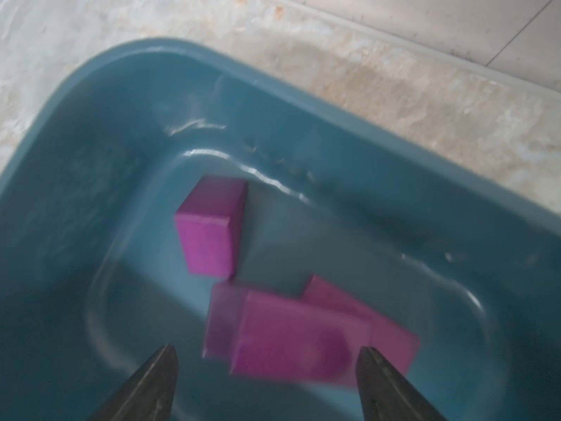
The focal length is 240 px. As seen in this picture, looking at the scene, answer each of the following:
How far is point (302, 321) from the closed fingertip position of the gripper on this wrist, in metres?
0.02

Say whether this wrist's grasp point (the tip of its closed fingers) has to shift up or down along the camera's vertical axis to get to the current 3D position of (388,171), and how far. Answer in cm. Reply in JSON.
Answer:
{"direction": "up", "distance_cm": 6.6}

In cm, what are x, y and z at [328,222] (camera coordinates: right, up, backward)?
(2.8, -0.7, -14.3)

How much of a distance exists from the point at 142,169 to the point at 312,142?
0.11 m

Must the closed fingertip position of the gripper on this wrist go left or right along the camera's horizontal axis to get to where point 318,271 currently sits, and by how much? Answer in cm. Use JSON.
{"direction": "right", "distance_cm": 2.6}

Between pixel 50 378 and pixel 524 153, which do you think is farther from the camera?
pixel 524 153

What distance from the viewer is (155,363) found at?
7.4cm

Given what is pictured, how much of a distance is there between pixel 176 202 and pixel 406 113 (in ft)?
0.50

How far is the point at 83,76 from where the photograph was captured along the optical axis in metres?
0.09

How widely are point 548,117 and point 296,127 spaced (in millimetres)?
157

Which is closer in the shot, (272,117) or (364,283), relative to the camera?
(272,117)

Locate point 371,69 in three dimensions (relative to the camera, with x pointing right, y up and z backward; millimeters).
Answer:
(57, 83, -156)

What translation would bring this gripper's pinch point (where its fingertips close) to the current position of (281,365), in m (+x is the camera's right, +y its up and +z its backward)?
(0.004, -0.007, -0.004)

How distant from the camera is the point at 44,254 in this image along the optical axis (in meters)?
0.11

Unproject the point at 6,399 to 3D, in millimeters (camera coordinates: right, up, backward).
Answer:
(-117, -75, -92)

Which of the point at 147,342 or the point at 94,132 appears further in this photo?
the point at 147,342

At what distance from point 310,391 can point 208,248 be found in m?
0.09

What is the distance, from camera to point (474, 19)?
0.455 feet

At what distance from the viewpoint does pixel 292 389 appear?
0.13m

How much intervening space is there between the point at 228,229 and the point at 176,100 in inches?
2.54

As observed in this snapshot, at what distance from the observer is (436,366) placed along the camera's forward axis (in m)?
0.13

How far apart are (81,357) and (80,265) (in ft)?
0.16

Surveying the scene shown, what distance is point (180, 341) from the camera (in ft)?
0.45

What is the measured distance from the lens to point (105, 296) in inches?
5.52

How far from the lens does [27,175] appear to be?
3.60 inches
